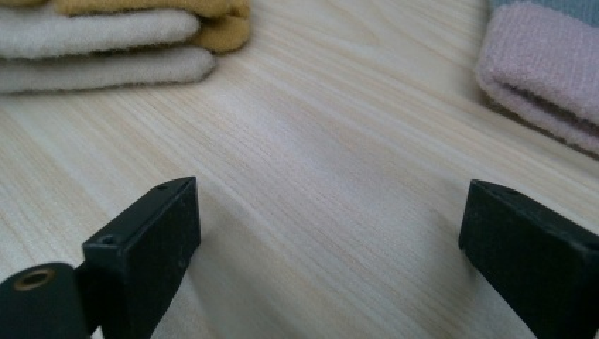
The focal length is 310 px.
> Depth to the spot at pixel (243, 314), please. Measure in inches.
Around 4 in.
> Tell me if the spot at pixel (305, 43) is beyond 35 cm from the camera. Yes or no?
No.
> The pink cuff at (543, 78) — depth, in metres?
I'd say 0.11 m.
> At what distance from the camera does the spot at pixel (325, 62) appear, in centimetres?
Estimated at 14 cm.
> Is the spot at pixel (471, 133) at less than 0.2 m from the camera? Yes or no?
Yes.
